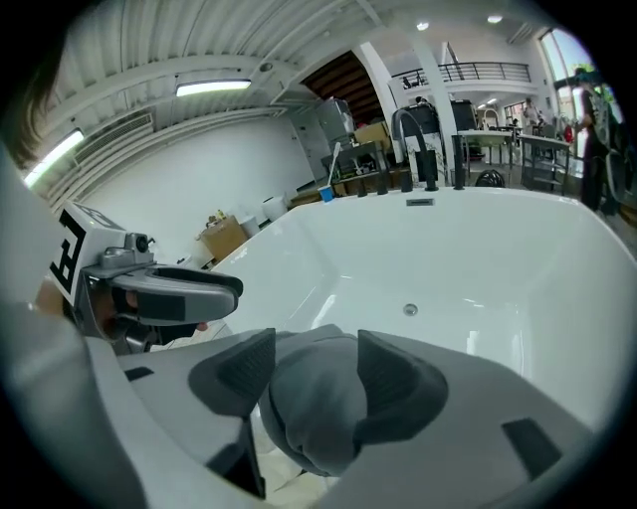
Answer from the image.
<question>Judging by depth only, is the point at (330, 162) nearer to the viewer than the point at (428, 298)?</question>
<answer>no</answer>
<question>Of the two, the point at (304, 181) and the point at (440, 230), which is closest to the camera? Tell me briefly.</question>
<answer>The point at (440, 230).</answer>
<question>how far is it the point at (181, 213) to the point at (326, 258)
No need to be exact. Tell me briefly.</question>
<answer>The distance is about 9 ft.</answer>
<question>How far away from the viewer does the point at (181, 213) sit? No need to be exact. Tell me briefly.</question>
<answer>Approximately 7 ft.</answer>
